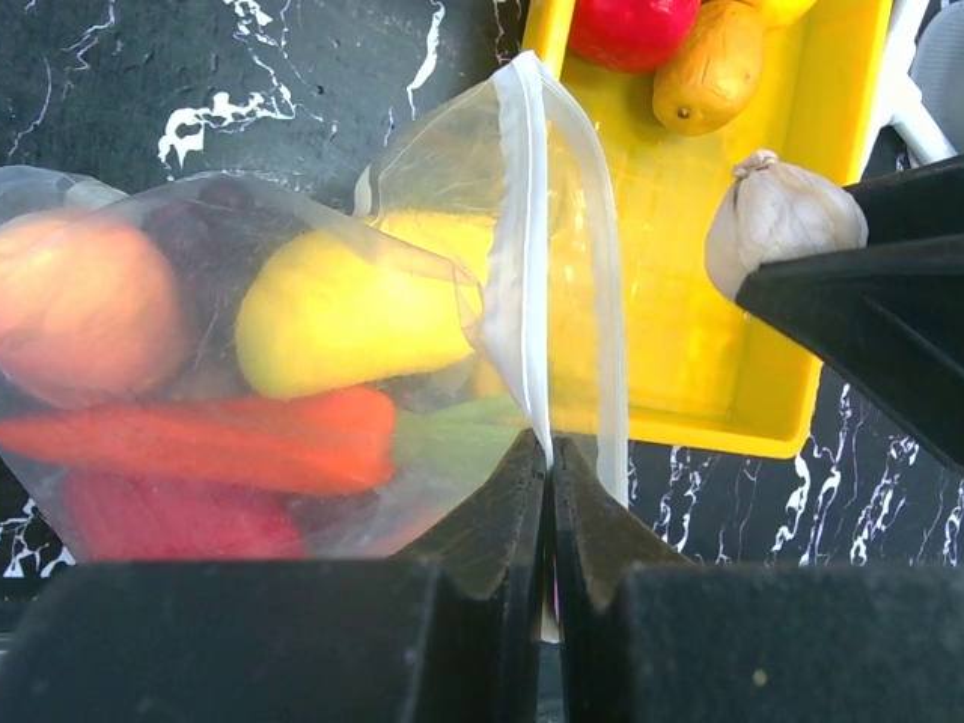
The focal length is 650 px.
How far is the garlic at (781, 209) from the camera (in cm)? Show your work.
Real size ~ 4.2 cm
Edge pixels: (707, 240), (841, 186)
Size in pixels = sqrt((841 - 707)**2 + (240 - 186)**2) = 144 px
Depth = focal length * real size / size in pixels = 650 * 4.2 / 144 = 19.0 cm
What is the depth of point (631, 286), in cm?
42.5
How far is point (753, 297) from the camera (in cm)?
19.0
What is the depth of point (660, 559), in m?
0.08
